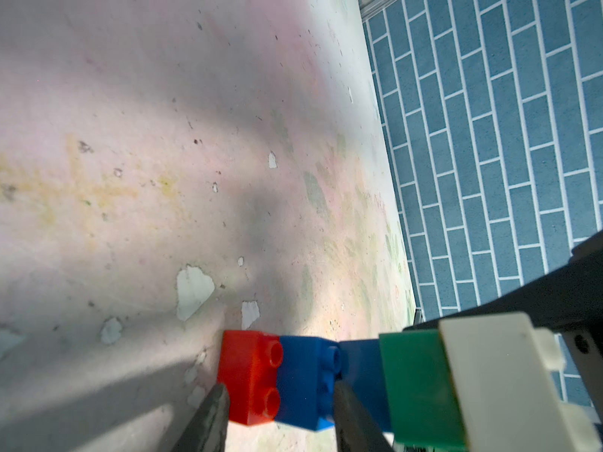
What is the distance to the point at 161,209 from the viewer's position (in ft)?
0.28

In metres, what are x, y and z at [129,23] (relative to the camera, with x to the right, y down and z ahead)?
(-0.060, -0.066, 0.088)

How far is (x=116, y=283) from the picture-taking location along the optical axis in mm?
69

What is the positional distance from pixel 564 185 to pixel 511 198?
0.08 m

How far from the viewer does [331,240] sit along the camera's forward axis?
0.22m

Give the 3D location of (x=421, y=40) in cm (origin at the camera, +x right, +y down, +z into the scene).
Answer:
(26.3, -38.5, 61.5)

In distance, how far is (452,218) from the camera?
64.3 cm

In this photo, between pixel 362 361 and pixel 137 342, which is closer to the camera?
pixel 137 342

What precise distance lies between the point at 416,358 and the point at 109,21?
14.2 cm

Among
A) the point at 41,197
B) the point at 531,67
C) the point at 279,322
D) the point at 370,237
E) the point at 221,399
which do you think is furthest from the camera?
the point at 531,67

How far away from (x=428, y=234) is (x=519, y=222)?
0.560 ft

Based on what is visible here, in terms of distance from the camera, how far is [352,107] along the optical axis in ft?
1.18

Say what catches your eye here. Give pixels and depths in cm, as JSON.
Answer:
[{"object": "lego", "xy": [415, 383], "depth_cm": 7.8}]

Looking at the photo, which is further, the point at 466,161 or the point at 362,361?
the point at 466,161

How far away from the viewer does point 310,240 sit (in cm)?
18.3

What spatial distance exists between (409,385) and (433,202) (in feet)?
2.13

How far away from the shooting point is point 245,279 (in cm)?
11.6

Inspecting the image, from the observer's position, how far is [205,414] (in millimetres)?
70
